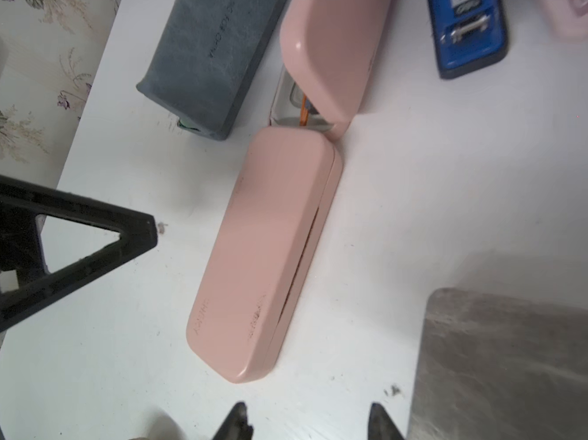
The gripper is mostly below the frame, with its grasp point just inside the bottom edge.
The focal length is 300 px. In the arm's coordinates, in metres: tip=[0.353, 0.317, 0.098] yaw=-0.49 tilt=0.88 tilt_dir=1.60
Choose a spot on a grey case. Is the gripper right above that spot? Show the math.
Grey case: at (517, 391)
Spot straight below the gripper: (378, 384)
Gap right in the image ≈ 0.062 m
Gap up in the image ≈ 0.006 m (measured in the arm's xy plane; from this camera angle, the point appears below the landing spot)
Image right, in the arm's axes = (cos(yaw), sin(yaw)) = (cos(-0.49), sin(-0.49)) = (0.882, -0.471)
Image up, in the arm's axes = (-sin(yaw), cos(yaw)) = (0.471, 0.882)
Move = gap right × image right + gap up × image up = 0.062 × (0.882, -0.471) + 0.006 × (0.471, 0.882) = (0.058, -0.024) m
Target = tip + move = (0.353, 0.317) + (0.058, -0.024) = (0.411, 0.293) m
Distance to move = √(0.058² + (-0.024)²) = 0.063 m
Lined up (within 0.02 m)? 0.063 ≥ 0.02, so no
